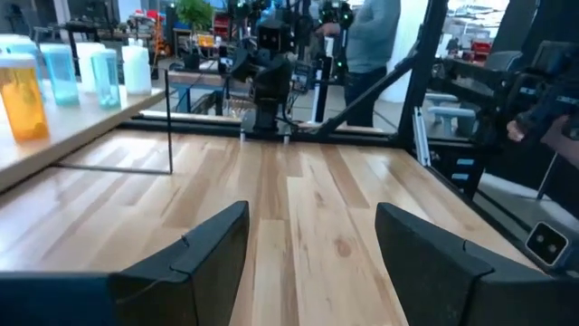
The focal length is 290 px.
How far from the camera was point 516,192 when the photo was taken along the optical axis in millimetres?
2649

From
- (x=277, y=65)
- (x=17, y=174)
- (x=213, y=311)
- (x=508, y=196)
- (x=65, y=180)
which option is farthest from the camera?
(x=508, y=196)

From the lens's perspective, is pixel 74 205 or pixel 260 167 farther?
pixel 260 167

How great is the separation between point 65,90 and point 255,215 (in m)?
0.272

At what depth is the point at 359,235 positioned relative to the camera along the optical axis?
0.400m

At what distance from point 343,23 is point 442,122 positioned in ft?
4.097

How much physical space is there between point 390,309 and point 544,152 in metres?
3.083

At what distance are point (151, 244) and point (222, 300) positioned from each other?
313mm

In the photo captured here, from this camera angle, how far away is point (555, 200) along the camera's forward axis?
2.447m

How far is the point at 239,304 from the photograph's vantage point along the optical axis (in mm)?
281

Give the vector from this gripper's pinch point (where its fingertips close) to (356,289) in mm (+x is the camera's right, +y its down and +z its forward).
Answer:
(60, 113, 201)

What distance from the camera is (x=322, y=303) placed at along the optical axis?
0.291 meters

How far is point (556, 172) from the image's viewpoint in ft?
8.027

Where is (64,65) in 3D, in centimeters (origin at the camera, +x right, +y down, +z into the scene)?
(-24.5, -10.8, 31.4)

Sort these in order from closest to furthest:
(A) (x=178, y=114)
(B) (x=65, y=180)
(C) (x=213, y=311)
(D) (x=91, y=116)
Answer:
(C) (x=213, y=311), (D) (x=91, y=116), (B) (x=65, y=180), (A) (x=178, y=114)

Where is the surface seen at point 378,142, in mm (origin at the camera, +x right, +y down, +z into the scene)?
(223, -58, 752)

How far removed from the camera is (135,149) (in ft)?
1.949

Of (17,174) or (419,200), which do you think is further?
(419,200)

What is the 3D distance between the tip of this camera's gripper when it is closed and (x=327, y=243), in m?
0.284

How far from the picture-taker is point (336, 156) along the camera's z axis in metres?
0.668

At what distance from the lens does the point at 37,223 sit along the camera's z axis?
0.359 metres

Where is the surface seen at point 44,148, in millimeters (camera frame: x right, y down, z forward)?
(-184, -13, 216)

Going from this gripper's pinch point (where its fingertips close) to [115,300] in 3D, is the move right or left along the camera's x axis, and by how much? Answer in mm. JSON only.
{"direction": "left", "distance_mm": 31}

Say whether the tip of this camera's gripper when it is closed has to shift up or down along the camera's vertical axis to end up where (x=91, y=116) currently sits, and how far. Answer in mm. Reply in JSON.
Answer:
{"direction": "up", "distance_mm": 69}

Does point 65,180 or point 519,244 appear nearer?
point 519,244

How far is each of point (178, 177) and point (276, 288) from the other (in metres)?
0.291

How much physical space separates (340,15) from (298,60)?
123mm
